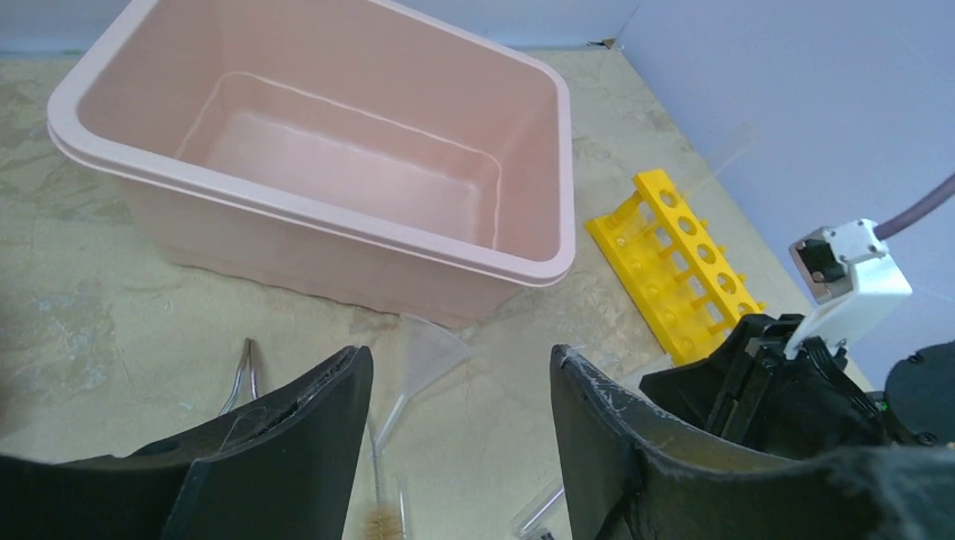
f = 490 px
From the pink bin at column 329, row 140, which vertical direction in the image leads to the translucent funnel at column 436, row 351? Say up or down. Down
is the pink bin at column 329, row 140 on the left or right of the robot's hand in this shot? Left
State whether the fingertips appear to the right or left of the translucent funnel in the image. Right
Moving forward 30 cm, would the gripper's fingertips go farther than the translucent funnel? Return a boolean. True
